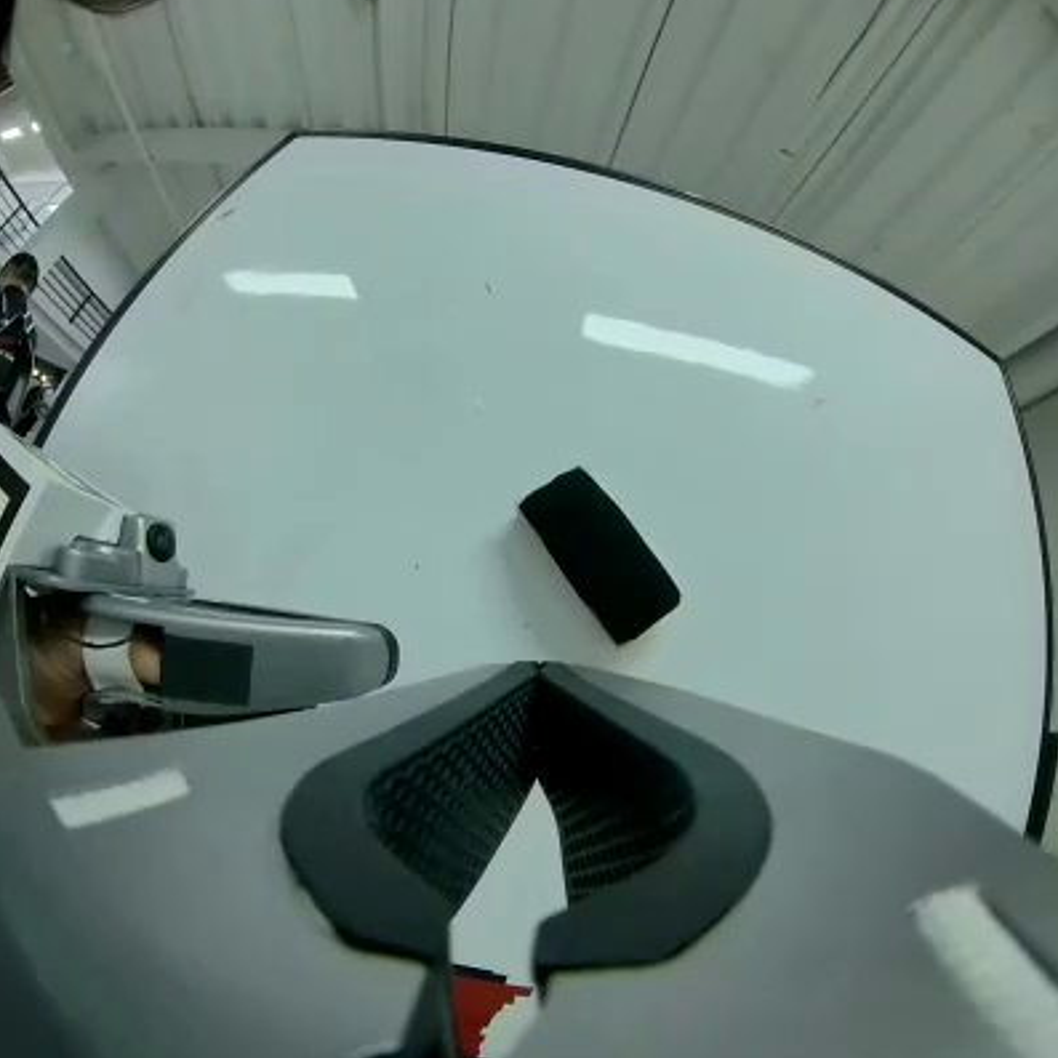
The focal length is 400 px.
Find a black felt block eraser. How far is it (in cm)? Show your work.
Position in the image: (606, 558)
Opposite edges: (548, 484), (654, 624)
Apparent size = sqrt((654 - 548)**2 + (624 - 484)**2) = 176 px
Physical size ~ 11.0 cm
Depth = focal length * physical size / apparent size = 400 * 11.0 / 176 = 25.0 cm
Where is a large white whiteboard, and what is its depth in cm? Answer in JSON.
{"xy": [385, 342], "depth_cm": 30.0}
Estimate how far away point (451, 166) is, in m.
0.39
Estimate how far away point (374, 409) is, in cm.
28.0
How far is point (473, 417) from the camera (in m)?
0.29
